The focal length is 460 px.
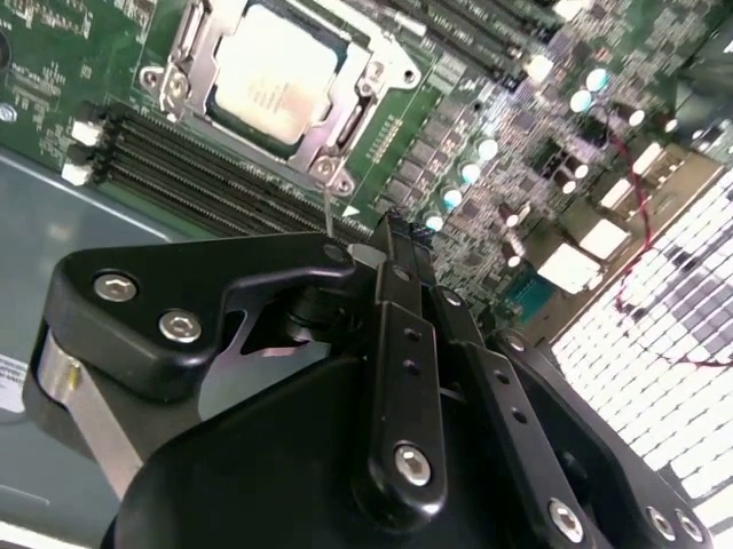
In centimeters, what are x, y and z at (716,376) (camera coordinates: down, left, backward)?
(3.2, -10.8, -13.8)

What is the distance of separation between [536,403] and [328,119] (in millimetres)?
141

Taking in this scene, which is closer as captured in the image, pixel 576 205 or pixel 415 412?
pixel 415 412

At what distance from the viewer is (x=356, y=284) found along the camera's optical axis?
115 millimetres

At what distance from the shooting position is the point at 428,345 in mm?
91

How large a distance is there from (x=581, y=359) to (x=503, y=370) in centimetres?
11.5

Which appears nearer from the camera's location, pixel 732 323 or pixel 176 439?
pixel 176 439

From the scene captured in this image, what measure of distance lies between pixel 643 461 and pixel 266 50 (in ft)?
0.590

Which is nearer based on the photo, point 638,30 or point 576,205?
point 638,30

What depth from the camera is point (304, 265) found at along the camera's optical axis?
0.101 metres

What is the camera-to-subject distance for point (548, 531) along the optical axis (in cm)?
6.1

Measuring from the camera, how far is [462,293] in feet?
0.787

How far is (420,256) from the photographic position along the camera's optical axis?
5.50 inches

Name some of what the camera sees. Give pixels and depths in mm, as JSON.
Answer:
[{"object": "cpu cover", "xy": [347, 116], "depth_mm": 192}, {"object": "thin metal lever rod", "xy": [328, 206], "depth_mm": 217}]

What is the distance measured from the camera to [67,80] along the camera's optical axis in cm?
19.3

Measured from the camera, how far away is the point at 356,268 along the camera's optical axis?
120 mm

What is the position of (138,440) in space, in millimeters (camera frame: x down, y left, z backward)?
(24, 32, -64)

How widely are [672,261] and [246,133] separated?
0.180 meters
